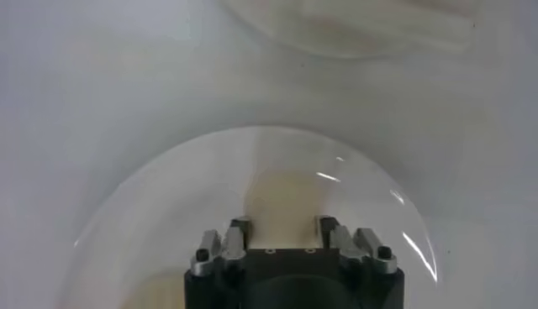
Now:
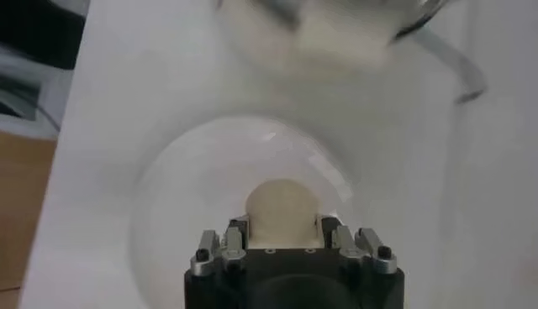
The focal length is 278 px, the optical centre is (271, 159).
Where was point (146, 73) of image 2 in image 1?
[75, 66]
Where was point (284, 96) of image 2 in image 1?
[307, 92]
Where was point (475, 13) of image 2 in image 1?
out of view
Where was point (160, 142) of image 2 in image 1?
[103, 180]
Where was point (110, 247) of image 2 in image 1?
out of view
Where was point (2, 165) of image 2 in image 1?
out of view
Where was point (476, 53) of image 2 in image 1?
out of view
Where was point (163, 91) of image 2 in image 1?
[105, 96]
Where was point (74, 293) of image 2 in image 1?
out of view
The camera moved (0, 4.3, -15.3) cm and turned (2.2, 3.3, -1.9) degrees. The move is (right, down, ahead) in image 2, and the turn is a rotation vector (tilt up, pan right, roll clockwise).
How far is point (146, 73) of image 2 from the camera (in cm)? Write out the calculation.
In image 1: (75, 66)
Lens distortion: small
Without the rotation = (75, 66) rotated by (-2.2, -3.3, 1.9) degrees = (56, 67)
Parallax in x = 56 - 146 = -90 px
Pixels from centre = 56 - 271 = -215 px
Depth = (focal length * move right - pixels from centre * move ahead) / parallax = (278 * 0 - (-215) * (-15.3)) / (-90) = (0 - 3289.5) / (-90) = -3289.5 / (-90) = 36.5 cm
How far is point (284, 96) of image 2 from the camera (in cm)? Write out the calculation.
In image 1: (307, 92)
Lens distortion: small
Without the rotation = (307, 92) rotated by (-2.2, -3.3, 1.9) degrees = (293, 105)
Parallax in x = 293 - 284 = 9 px, too small to triangulate
Estimated depth ≈ 39.8 cm
